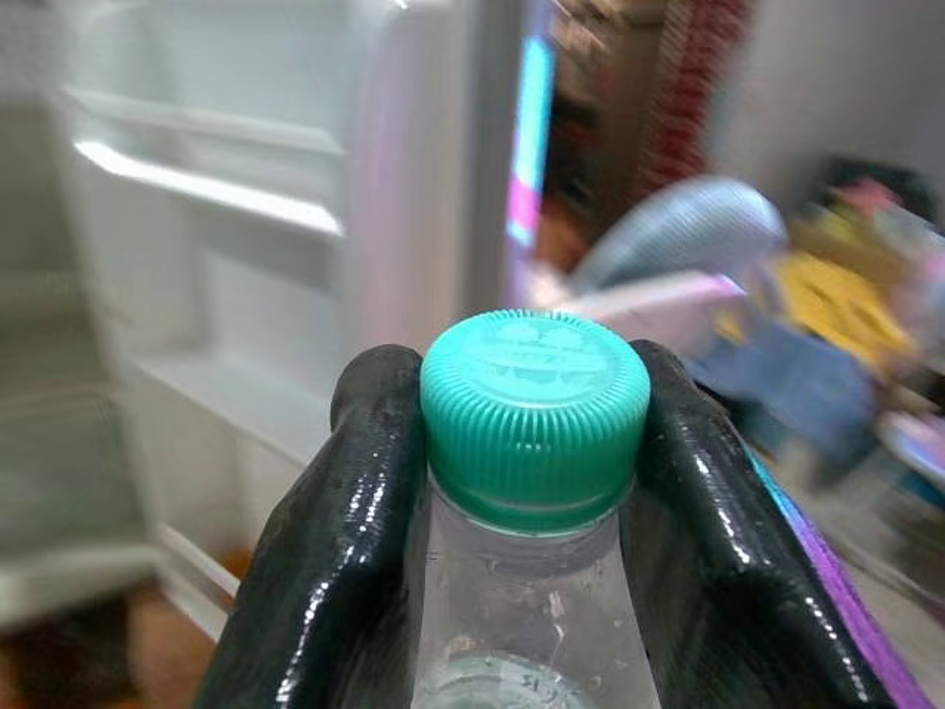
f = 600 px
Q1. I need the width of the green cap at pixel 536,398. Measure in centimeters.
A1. 2.7 centimeters

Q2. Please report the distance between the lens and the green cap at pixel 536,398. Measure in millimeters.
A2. 72 millimeters

